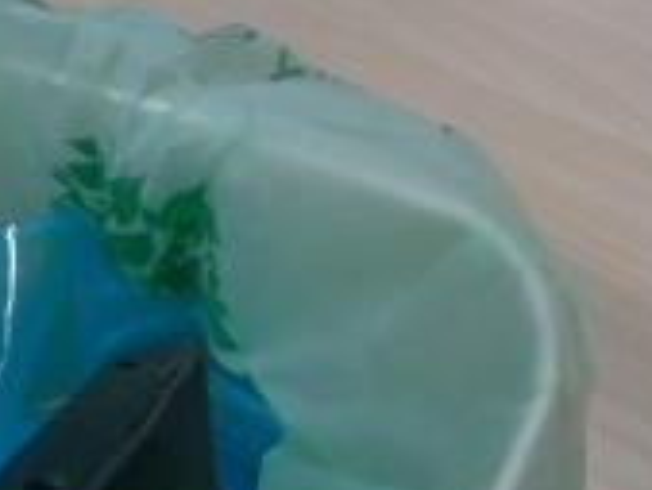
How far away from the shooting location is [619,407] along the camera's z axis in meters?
0.244

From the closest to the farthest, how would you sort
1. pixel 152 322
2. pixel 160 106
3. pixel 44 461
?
pixel 44 461
pixel 160 106
pixel 152 322

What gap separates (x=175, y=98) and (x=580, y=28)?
0.896 ft

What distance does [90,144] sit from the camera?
15.0 centimetres

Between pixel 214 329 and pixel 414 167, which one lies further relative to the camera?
pixel 214 329

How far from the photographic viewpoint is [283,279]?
13.3 centimetres

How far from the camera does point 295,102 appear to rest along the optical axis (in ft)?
0.450

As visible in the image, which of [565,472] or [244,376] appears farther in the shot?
[244,376]

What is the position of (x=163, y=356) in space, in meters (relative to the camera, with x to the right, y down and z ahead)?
(-0.018, 0.013, 0.094)

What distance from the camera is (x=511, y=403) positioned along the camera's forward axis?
0.303 ft

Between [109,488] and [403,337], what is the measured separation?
5.4 cm

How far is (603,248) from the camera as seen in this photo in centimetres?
28.5

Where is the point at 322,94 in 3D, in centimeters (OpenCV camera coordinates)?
(0.0, -2.4, 14.1)

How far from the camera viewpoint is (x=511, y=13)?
1.251 ft

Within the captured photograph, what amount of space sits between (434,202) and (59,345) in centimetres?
8.7

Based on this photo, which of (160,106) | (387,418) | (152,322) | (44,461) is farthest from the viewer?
(152,322)

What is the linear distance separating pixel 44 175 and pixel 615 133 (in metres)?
0.230

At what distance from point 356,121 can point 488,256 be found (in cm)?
3.7

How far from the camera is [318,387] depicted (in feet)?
0.424

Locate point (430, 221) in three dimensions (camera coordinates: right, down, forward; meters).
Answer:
(0.014, -0.003, 0.112)

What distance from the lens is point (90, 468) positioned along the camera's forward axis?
0.230 ft

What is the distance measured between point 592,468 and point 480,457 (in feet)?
0.526
